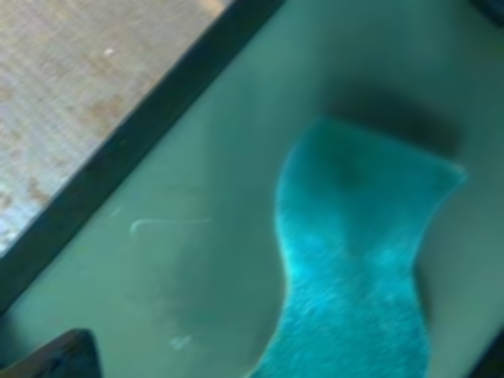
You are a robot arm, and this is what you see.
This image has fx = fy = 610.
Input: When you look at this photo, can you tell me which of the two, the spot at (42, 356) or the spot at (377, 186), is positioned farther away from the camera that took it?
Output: spot at (377, 186)
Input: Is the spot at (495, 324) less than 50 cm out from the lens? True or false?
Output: True
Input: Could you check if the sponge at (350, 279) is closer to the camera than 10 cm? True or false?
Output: False
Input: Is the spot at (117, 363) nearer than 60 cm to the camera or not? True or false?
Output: True
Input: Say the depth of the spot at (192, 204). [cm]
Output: 26.9
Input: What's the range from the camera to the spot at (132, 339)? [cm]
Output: 26.7
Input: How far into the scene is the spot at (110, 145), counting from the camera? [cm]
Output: 23.8
